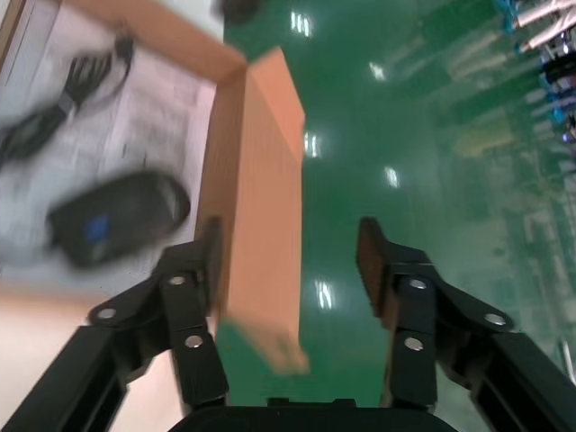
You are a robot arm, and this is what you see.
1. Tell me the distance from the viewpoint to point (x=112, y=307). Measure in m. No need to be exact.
Maybe 0.10 m.
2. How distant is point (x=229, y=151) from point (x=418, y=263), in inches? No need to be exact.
Close to 9 in.
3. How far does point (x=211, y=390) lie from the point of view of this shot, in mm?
Close to 78 mm.
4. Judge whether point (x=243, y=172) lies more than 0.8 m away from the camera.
Nope
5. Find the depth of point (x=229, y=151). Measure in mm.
335 mm or so.
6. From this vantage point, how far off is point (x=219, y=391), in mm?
I'd estimate 78 mm.
